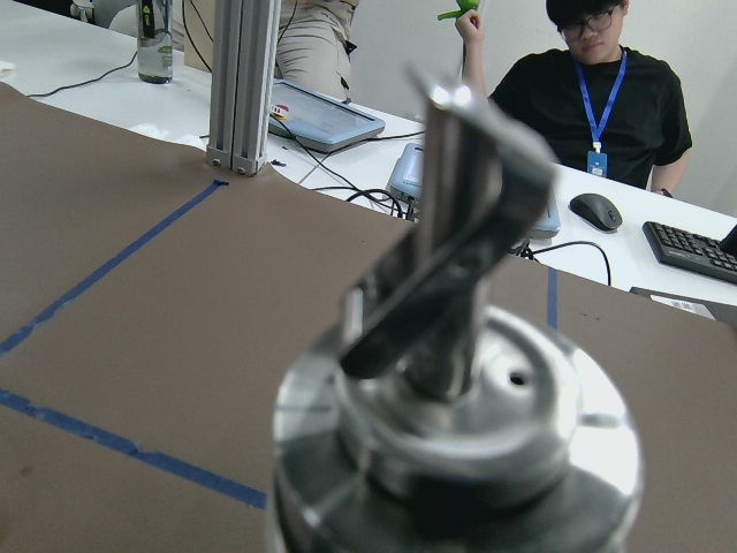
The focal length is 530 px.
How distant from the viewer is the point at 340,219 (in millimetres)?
620

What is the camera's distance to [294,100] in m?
1.143

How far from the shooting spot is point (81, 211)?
0.526 metres

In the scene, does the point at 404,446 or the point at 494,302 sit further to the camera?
the point at 494,302

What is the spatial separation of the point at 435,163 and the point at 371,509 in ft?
0.281

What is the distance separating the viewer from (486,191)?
0.365ft

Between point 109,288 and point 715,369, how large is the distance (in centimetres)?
57.9

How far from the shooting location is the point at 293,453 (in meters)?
0.146

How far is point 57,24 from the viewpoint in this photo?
133.9cm

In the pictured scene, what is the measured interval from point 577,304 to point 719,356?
0.150m

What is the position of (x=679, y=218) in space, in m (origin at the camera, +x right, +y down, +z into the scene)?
(0.661, -0.120, 1.133)

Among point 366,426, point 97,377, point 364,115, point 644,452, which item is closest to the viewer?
point 366,426

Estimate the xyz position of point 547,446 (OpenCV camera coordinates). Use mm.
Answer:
(45, 43, 134)

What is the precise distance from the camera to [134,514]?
0.985 feet

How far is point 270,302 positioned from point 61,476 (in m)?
0.211

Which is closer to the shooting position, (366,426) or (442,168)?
(442,168)

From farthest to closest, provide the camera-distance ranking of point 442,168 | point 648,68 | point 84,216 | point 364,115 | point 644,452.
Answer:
point 648,68 → point 364,115 → point 84,216 → point 644,452 → point 442,168

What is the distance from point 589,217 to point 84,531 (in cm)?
96.3

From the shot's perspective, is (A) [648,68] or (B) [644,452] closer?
(B) [644,452]

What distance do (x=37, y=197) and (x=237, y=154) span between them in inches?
8.41

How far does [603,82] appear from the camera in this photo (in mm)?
1461

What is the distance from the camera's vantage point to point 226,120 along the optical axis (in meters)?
0.616

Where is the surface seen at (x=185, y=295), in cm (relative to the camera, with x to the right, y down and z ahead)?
(-15.9, 1.8, 46.0)
